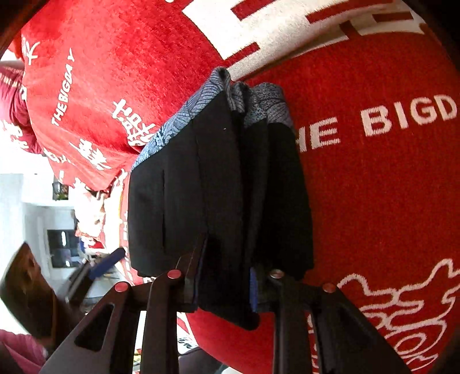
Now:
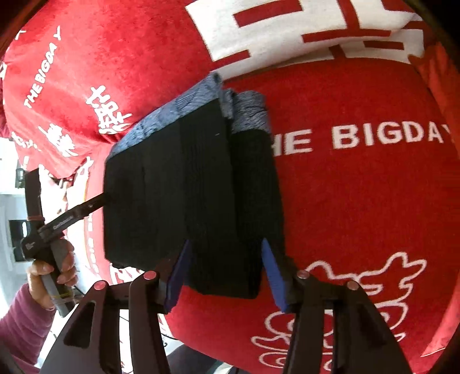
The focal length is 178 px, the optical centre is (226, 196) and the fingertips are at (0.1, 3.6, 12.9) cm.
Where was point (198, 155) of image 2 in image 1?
[209, 158]
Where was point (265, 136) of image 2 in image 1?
[284, 130]
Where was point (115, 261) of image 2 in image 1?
[140, 270]
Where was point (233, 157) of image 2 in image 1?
[244, 153]
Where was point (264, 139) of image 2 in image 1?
[283, 133]
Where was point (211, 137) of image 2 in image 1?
[219, 134]
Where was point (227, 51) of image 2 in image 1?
[235, 48]
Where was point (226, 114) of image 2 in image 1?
[234, 107]
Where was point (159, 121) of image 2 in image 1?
[174, 126]
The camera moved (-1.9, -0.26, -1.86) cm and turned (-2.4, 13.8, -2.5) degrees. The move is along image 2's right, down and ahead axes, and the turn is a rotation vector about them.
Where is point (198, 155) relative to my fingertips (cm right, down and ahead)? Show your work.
Match in image 1: (209, 158)
Lens distortion: small
With the camera's turn undone = (209, 158) rotated by (2.4, -13.8, 2.5) degrees = (165, 146)
Parallax in x = 165 - 198 = -33 px
Pixels from centre = 165 - 226 = -61 px
Depth = (focal length * move right - pixels from centre * move ahead) / parallax = (178 * (-1.9) - (-61) * (-1.86)) / (-33) = (-338.2 - 113.46) / (-33) = -451.66 / (-33) = 13.7 cm
Right of the camera ≈ -2.3 cm
Down from the camera ≈ -3.2 cm
Offset = (right, down, depth) - fingertips = (-2.3, -3.2, 13.7) - (0.1, 3.6, 12.9) = (-2.4, -6.8, 0.8) cm
Between the fingers? no
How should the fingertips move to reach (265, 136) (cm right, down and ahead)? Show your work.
Match in image 1: (284, 130)
Lens distortion: too large to triangulate
Depth by eye ≈ 15.2 cm
Right of the camera ≈ 3.5 cm
Down from the camera ≈ -5.4 cm
Offset = (right, down, depth) - fingertips = (3.5, -5.4, 15.2) - (0.1, 3.6, 12.9) = (3.4, -9.0, 2.3) cm
Between the fingers? no
